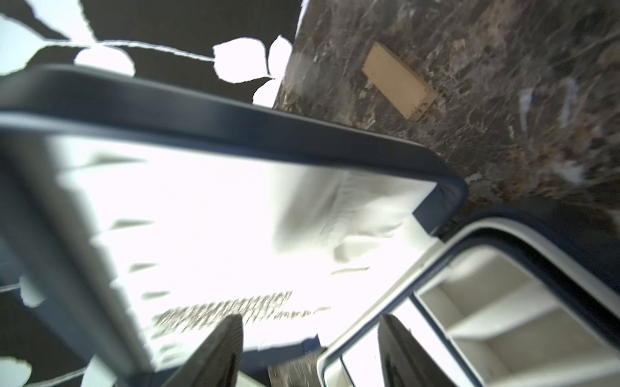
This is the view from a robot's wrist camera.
1. For alignment with the small wooden block, what lateral step should the arm take? Reply in plain English.
To be in line with the small wooden block, the fingertips should slide 7.6 cm to the right.
2. How far back from the lens is the small wooden block? Reply in plain English.
From the viewpoint of this photo, the small wooden block is 17.8 cm away.
